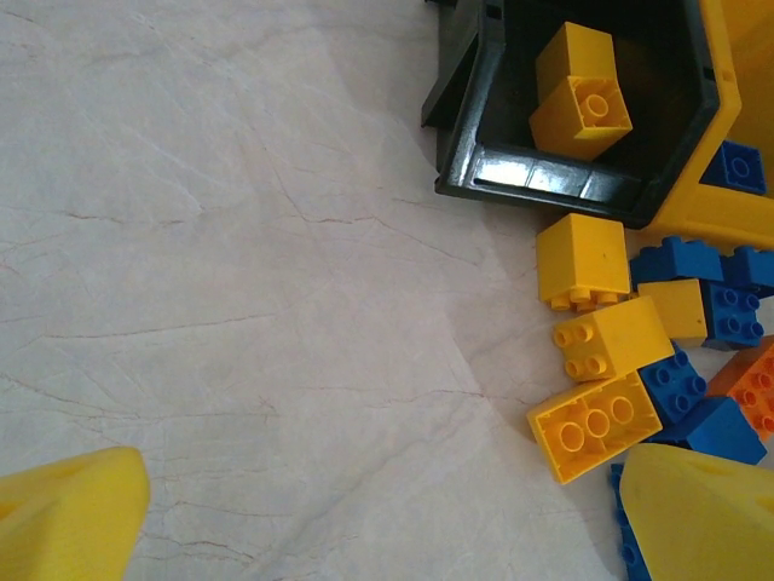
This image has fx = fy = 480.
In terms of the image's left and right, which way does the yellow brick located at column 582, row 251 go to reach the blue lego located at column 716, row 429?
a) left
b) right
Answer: b
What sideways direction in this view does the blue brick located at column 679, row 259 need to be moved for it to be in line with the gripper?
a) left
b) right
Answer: a
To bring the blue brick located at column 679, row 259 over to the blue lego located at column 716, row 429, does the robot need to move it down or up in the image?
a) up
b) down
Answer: b
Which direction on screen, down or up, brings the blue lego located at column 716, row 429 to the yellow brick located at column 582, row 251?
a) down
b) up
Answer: b
